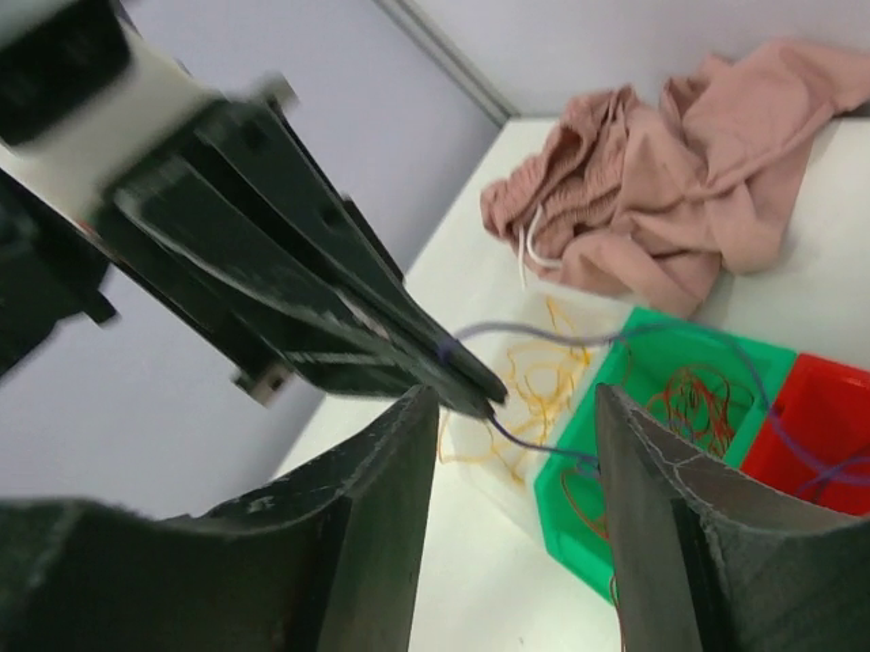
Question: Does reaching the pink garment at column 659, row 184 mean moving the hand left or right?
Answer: Right, I think.

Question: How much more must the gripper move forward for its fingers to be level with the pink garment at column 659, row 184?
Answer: Close to 0.326 metres.

